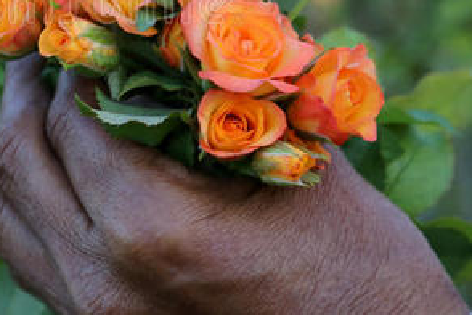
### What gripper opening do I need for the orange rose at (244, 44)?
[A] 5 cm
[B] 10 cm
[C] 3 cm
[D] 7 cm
[C] 3 cm

